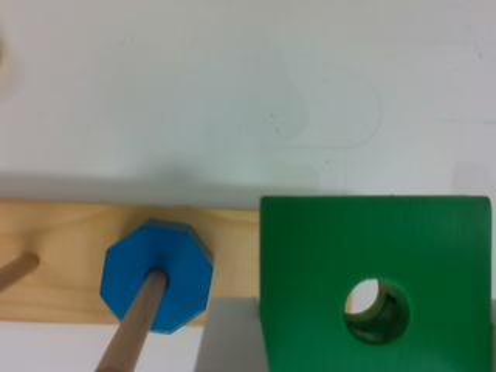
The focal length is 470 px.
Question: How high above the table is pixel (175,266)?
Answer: 1.9 inches

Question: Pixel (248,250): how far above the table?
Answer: 0.7 inches

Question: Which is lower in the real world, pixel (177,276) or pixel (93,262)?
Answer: pixel (93,262)

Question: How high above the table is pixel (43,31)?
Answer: 0.0 inches

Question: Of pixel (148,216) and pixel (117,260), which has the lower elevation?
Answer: pixel (148,216)

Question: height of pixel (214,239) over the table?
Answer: 0.7 inches

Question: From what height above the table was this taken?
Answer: 13.9 inches

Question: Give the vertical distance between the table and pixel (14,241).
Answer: 0.6 inches

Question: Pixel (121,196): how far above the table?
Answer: 0.0 inches

